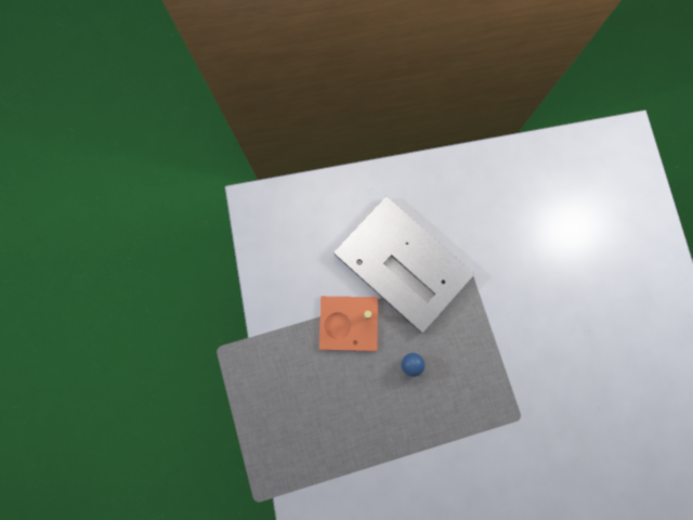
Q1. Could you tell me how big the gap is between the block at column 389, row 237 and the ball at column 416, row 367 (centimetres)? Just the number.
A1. 3.6

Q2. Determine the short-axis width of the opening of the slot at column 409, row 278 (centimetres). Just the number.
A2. 2.3

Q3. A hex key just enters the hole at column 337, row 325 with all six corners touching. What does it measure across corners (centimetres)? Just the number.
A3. 4.6

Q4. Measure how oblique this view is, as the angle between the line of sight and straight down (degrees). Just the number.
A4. 10

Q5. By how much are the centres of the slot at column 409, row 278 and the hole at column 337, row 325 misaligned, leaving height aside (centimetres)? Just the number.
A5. 14.7

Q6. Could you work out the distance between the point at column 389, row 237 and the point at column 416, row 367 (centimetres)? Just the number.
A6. 22.6

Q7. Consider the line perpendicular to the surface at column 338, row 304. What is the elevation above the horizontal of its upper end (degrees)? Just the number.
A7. 90

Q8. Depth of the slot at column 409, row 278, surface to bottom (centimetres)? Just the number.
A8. 1.9

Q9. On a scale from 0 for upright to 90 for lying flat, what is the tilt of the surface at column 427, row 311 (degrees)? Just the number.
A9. 90

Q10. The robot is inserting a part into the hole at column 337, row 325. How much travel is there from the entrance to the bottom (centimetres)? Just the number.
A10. 0.7

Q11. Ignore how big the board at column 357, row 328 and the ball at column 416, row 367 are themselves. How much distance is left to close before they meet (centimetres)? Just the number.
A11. 4.5

